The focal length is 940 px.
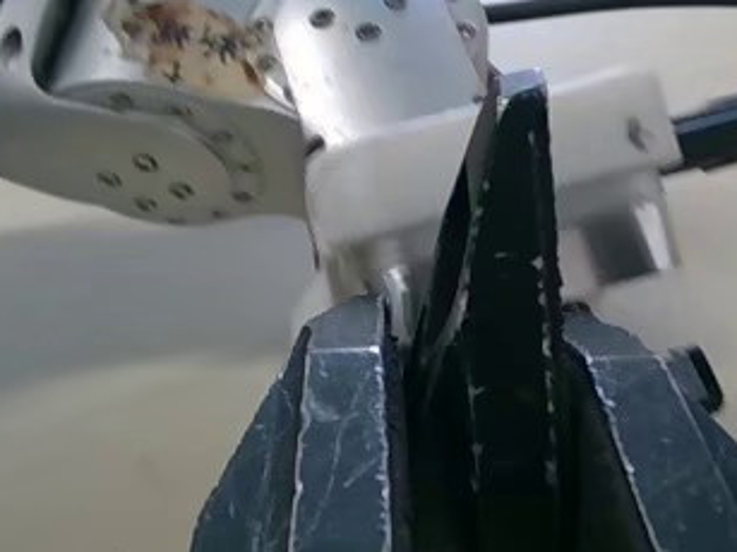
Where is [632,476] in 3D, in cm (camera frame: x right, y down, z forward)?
(1.8, 1.4, 6.5)

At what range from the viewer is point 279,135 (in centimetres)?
21.3

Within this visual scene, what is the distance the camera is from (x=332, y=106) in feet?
0.66

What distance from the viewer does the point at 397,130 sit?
0.446ft

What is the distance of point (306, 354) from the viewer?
0.08 metres

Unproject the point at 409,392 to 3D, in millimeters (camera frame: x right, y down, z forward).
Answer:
(4, 10, 83)

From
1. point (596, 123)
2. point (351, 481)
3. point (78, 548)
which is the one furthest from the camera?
point (78, 548)

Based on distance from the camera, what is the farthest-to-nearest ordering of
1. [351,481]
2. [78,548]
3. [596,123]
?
[78,548] → [596,123] → [351,481]

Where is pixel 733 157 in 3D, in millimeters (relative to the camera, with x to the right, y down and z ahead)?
(55, -18, 139)

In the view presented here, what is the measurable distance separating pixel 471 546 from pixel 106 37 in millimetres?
172

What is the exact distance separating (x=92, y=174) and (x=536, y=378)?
0.18 metres

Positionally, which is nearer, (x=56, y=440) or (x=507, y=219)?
(x=507, y=219)

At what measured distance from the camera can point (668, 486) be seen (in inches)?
2.55

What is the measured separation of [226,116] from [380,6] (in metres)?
0.04

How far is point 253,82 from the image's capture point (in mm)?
210

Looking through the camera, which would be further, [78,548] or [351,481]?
[78,548]

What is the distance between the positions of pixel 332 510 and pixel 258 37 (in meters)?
0.17

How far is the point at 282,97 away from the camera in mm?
209

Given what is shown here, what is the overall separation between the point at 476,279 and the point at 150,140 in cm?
16.0

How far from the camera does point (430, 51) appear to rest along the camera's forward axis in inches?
8.10

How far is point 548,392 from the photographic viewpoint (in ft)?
0.23

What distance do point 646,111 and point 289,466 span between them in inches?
3.54
